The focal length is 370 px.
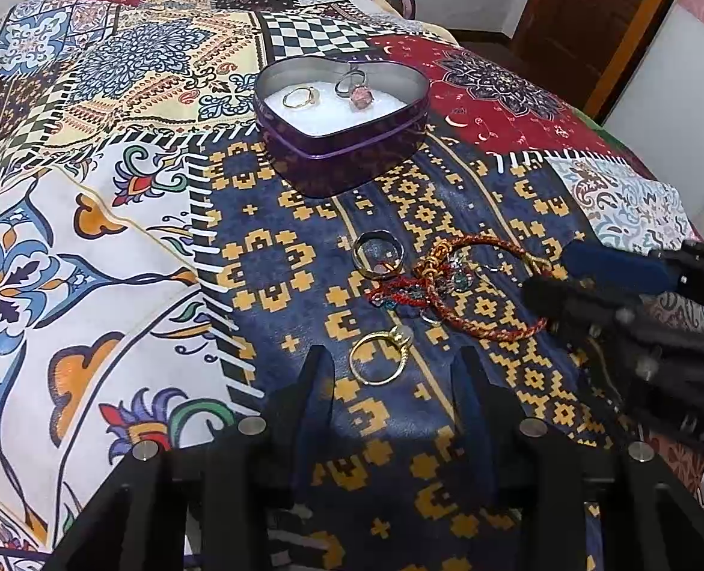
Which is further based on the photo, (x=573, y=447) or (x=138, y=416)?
(x=138, y=416)

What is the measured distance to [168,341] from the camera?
10.7 cm

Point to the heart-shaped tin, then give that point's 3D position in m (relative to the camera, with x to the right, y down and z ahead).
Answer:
(334,142), at (-0.009, -0.062, 0.153)

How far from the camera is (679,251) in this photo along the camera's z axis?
12.4 cm

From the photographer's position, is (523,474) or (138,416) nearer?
(523,474)

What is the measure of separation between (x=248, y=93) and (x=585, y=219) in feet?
0.761

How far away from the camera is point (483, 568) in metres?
0.083

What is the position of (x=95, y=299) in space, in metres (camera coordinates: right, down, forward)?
(-0.093, 0.007, 0.110)

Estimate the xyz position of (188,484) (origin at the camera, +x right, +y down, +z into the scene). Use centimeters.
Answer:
(-3.6, 4.2, 6.5)

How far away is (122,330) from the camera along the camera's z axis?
0.103m

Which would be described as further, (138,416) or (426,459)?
(426,459)

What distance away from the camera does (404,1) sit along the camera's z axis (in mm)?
1083

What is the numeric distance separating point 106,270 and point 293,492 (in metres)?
0.115

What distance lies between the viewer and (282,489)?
0.213ft

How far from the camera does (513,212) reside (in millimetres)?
170

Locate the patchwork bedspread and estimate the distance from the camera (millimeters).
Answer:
(94,214), 144 millimeters

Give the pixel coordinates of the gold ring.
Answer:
[380, 356]

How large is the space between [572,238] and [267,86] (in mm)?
190

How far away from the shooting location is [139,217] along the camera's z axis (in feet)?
0.500

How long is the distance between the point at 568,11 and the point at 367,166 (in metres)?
1.991
